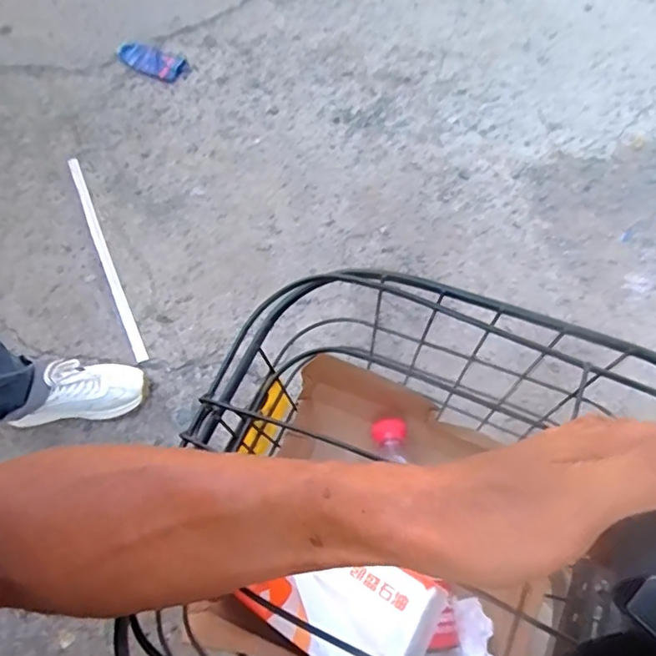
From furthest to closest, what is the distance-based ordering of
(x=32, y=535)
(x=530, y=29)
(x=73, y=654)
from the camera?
1. (x=530, y=29)
2. (x=73, y=654)
3. (x=32, y=535)

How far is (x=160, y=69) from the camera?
1582mm

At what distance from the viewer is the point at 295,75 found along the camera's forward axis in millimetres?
1560

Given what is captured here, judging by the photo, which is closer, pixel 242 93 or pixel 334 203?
pixel 334 203

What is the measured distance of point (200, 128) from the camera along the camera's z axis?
4.819 ft

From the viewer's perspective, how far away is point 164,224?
1334mm

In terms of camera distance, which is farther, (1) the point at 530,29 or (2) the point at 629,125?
(1) the point at 530,29

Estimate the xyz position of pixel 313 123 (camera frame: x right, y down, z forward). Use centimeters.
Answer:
(-3.9, -54.8, 148.5)

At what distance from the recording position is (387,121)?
1493 mm

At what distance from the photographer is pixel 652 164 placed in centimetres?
142.7

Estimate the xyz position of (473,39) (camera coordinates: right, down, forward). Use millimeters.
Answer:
(424, -840, 1611)

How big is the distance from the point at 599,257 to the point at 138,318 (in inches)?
42.03

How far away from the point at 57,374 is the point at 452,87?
1253 millimetres

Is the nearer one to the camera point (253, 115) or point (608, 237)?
point (608, 237)

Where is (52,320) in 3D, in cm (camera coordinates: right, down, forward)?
(-59.4, -1.5, 119.0)

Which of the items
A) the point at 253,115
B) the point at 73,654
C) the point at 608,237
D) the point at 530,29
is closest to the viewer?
the point at 73,654

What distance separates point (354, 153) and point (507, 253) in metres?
0.470

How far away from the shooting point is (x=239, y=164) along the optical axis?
1418mm

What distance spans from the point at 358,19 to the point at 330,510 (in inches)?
69.82

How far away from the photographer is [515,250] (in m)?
1.314

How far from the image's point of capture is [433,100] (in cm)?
152.1

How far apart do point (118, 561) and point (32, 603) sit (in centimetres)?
6.2

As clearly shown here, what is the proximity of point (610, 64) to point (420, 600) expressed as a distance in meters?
1.739
